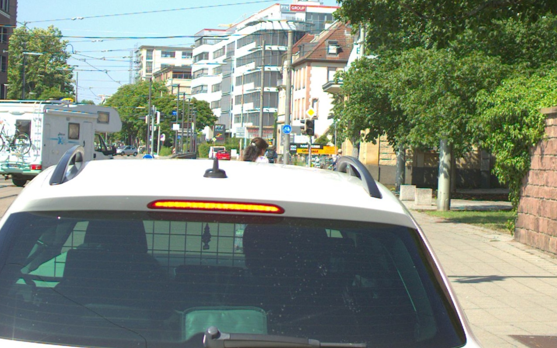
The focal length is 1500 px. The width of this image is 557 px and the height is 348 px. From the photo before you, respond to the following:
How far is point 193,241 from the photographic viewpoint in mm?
3878

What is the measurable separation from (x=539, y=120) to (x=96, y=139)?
32.6 metres

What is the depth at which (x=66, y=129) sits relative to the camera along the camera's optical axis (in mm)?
51067

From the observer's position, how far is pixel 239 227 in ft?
13.1

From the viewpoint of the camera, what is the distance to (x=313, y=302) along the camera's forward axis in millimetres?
3840

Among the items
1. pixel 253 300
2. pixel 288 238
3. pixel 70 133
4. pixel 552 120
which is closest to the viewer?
pixel 253 300

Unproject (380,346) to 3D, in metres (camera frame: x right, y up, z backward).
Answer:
(0.26, -0.43, -3.78)

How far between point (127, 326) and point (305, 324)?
439 millimetres

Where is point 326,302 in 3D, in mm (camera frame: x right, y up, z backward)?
(121, -324, -3809)

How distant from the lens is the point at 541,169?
22.3 meters

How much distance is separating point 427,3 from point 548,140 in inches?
334

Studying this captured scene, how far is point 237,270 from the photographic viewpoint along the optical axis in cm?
378

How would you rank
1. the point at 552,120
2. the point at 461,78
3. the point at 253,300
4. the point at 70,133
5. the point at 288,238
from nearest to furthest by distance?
1. the point at 253,300
2. the point at 288,238
3. the point at 552,120
4. the point at 461,78
5. the point at 70,133

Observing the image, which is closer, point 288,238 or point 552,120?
point 288,238

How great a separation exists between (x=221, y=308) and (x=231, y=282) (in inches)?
3.3

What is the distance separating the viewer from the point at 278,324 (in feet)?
12.2

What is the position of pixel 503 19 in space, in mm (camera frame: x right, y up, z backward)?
(4912, 3357, -32848)

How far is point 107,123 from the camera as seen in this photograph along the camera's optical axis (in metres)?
53.1

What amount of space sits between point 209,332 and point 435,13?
26.2 m

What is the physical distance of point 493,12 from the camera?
2894 cm

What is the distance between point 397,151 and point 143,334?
183ft

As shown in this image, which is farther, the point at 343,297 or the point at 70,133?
the point at 70,133

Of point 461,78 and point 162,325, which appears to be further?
point 461,78
